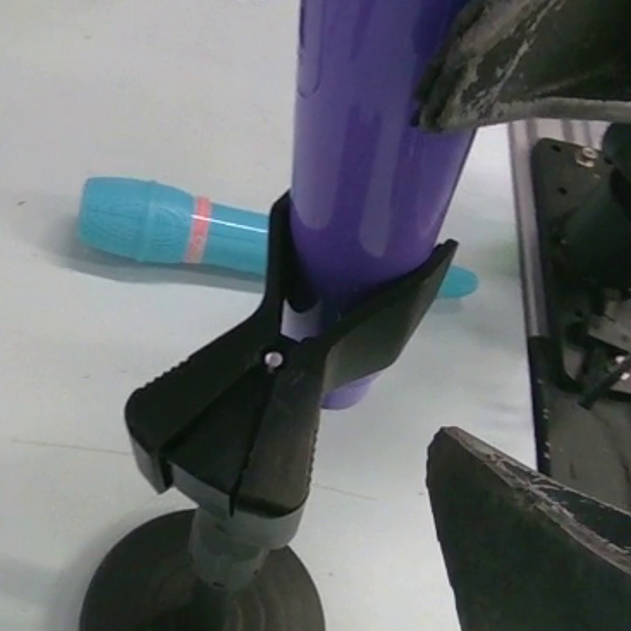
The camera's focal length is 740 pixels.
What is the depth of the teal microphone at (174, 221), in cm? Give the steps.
Real size ≈ 4.0 cm
Edges: (168, 263), (180, 190)
Size in pixels = √((180 - 168)² + (263 - 190)²) = 74 px
Depth = focal length · real size / size in pixels = 740 · 4.0 / 74 = 40.0 cm
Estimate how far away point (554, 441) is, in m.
0.418
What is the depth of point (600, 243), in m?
0.442
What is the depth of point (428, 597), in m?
0.366
